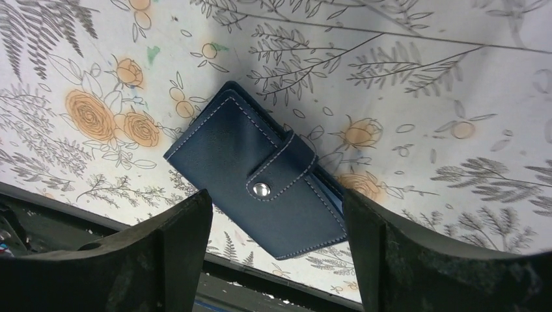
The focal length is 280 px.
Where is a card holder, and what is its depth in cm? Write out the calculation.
Pixel: (244, 159)
Endpoints: (198, 117), (336, 242)
Size in the image = √((336 − 198)² + (242 − 117)²) = 186 px
Real size ≈ 10.8 cm
Depth = focal length × real size ÷ size in the image = 280 × 10.8 ÷ 186 = 16.3 cm
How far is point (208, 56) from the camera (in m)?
0.148
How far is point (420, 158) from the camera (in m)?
0.147
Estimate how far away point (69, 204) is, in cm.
27.3
